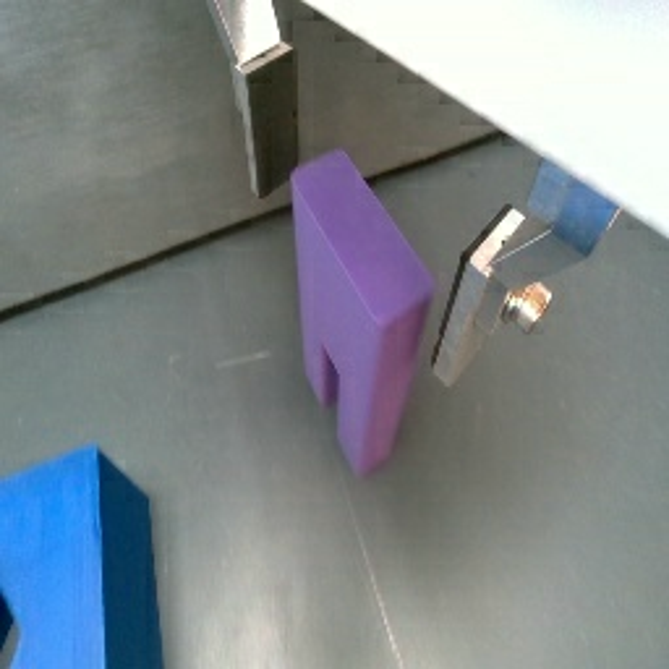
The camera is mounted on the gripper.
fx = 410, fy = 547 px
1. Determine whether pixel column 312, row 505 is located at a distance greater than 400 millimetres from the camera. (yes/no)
No.
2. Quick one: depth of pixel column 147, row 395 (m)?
Roughly 0.213 metres.
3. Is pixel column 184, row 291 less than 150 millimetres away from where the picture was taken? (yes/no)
No.
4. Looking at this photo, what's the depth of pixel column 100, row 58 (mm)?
Roughly 215 millimetres.
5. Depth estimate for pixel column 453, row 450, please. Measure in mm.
Roughly 200 millimetres.
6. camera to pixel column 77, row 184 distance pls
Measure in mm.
Roughly 225 millimetres.
